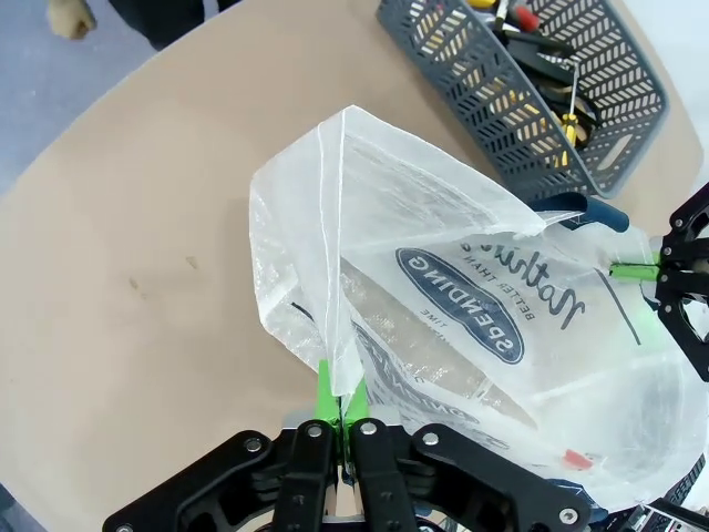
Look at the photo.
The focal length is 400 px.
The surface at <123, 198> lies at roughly 32.7cm from the camera.
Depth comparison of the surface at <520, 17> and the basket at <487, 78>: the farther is the surface at <520, 17>.
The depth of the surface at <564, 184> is 32.2cm.
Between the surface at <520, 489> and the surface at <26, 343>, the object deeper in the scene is the surface at <26, 343>.
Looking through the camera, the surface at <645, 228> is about 48.9cm away.
